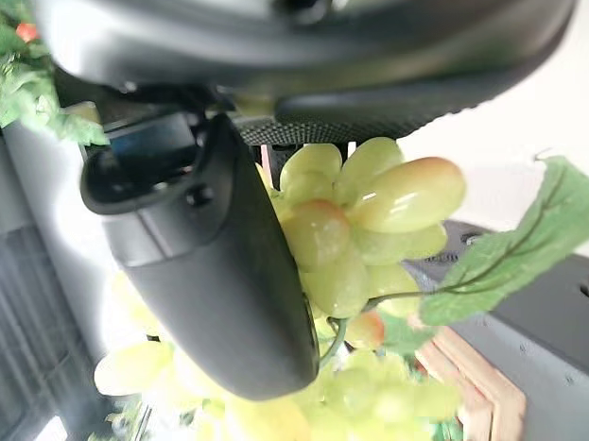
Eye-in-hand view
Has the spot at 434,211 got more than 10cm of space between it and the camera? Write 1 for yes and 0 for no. 0
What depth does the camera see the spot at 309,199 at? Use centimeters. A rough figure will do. 9cm.
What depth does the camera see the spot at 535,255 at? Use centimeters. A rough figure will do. 13cm.
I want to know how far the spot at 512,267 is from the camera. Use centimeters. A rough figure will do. 13cm.
